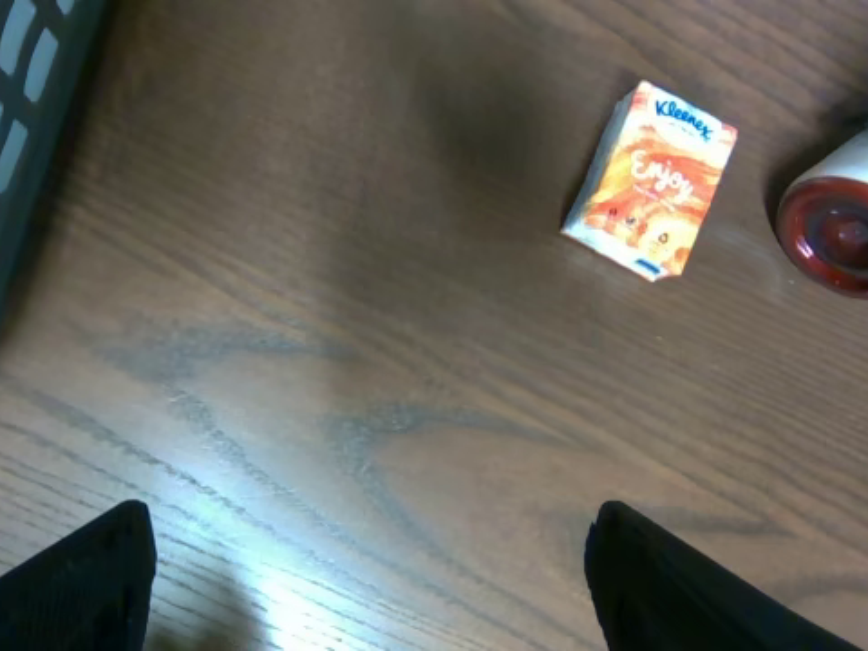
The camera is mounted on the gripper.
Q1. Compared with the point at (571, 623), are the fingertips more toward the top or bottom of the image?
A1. top

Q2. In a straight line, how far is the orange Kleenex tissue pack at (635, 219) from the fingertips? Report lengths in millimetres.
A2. around 209 millimetres

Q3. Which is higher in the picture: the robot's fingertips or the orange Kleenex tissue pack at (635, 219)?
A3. the orange Kleenex tissue pack at (635, 219)

